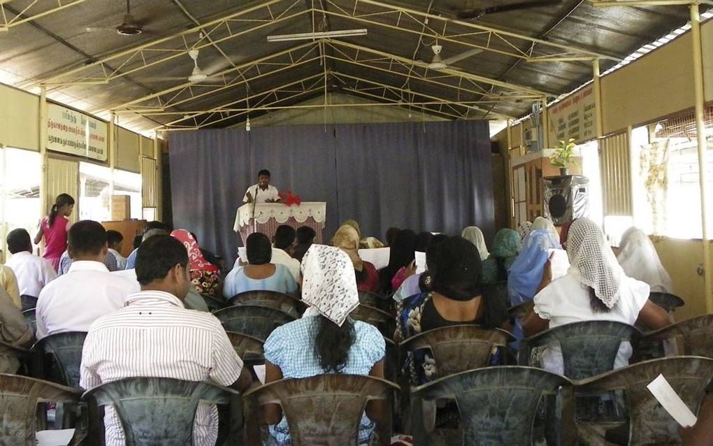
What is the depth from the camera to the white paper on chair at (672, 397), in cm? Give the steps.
Opposite edges: (653, 379), (691, 427)
True size parallel to the image plane: about 13.6 cm
Size in pixels = sqrt((691 - 653)^2 + (427 - 379)^2) = 61 px
Focal length: about 680 px
Distance from the camera = focal length * true size / size in pixels = 680 * 13.6 / 61 = 151.6 cm
